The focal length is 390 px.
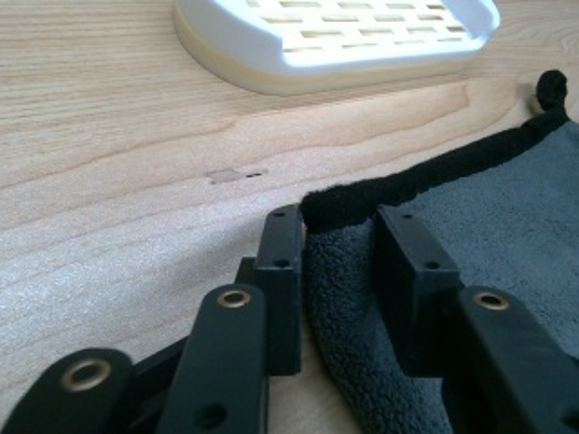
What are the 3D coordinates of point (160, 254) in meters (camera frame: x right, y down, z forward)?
(-0.034, 0.010, 0.103)

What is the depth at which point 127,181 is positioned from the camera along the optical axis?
0.362ft

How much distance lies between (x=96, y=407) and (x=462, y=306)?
2.24 inches

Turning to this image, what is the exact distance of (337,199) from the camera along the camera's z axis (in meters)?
0.11

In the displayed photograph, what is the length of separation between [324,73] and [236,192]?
6.3 cm

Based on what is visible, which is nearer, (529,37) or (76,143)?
(76,143)

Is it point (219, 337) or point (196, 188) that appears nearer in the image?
point (219, 337)

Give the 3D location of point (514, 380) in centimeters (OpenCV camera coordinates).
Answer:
(2.9, 2.1, 5.0)

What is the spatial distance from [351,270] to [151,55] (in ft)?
0.34

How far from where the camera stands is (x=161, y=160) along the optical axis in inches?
4.63

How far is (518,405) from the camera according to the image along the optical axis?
0.151 ft

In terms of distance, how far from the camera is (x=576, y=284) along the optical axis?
5.35 inches

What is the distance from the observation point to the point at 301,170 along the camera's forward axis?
13.4cm

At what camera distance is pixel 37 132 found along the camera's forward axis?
0.11m

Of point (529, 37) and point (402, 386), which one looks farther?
point (529, 37)

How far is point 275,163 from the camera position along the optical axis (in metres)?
0.13

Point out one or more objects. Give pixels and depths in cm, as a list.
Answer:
- towel [549,225]: 15.8 cm
- rack [333,35]: 16.3 cm

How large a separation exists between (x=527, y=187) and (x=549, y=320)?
7.3cm
